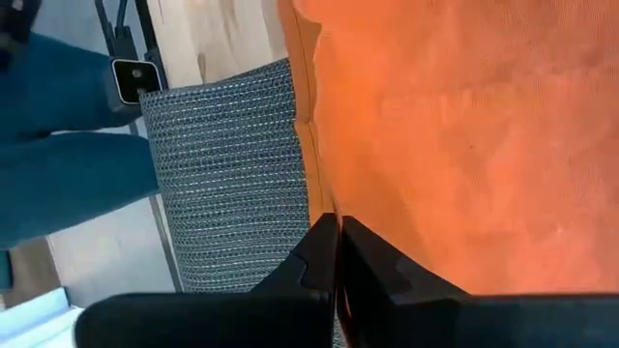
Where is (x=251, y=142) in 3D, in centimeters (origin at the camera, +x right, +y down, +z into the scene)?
(-5.0, -2.9, 27.3)

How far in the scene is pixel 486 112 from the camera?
18.7 cm

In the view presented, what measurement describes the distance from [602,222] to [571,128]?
0.06m

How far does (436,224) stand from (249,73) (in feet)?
0.63

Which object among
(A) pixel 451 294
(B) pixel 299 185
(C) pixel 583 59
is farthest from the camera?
(B) pixel 299 185

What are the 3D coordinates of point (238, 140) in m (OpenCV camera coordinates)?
(-0.062, -0.031, 0.274)

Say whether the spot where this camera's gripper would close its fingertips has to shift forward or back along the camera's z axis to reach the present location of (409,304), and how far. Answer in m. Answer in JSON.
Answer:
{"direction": "back", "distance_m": 0.057}

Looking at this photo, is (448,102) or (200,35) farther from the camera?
(200,35)

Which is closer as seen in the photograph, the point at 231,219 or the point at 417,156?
the point at 417,156

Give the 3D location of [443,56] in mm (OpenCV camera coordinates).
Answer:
(79, -70, 184)

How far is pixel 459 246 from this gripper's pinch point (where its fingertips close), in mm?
123

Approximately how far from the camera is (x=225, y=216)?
287 mm

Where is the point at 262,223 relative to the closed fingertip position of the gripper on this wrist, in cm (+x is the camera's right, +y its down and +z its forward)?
(-5.3, 2.5, 17.4)

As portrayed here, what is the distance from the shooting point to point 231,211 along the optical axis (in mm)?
285

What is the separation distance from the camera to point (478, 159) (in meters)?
0.19

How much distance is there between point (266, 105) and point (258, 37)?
0.06 m

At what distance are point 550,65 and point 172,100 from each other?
0.896 feet

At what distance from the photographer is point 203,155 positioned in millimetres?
279

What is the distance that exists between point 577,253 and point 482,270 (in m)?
0.05

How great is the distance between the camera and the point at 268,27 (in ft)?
0.83

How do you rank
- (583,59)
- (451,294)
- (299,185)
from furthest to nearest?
(299,185)
(583,59)
(451,294)

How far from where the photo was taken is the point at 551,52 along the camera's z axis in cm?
17.3

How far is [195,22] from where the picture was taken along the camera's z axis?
0.966ft

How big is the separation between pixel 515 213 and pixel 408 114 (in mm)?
90

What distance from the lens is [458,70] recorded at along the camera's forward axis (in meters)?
0.18

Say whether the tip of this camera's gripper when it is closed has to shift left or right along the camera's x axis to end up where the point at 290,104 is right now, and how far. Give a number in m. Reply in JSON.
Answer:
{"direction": "left", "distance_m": 0.026}
